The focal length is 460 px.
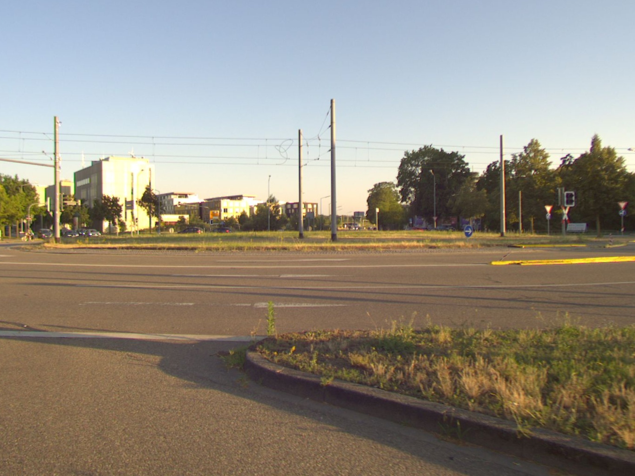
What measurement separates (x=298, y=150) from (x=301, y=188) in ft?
9.96

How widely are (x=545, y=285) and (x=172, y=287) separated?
8.25 m

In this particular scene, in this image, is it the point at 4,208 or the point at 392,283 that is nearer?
the point at 392,283

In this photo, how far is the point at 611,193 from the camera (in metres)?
59.2

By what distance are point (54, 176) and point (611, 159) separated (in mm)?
61286

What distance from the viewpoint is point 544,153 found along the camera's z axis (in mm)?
68498

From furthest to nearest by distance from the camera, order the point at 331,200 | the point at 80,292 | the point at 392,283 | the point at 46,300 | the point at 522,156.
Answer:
the point at 522,156 → the point at 331,200 → the point at 392,283 → the point at 80,292 → the point at 46,300

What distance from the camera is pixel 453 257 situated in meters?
17.7

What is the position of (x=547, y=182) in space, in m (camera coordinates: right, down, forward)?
(31.89, -7.52, 66.75)

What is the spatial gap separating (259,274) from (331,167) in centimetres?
1748

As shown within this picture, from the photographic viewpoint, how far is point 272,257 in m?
18.2

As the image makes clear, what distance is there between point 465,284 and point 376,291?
231 cm

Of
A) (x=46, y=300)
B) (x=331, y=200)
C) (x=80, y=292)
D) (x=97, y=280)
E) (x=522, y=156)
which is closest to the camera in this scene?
(x=46, y=300)

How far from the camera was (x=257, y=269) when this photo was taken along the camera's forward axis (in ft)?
44.8

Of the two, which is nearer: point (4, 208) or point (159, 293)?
point (159, 293)

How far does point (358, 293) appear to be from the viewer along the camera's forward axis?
9551mm

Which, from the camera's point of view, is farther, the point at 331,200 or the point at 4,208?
the point at 4,208

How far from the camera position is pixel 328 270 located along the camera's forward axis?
44.2ft

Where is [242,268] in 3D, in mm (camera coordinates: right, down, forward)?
(-2307, 918, 14049)

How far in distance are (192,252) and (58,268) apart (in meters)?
6.73

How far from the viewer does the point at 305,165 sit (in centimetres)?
3504

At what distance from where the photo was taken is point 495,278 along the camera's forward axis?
1169cm

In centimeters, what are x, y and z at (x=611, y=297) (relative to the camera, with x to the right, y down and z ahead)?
(543, 108, 904)
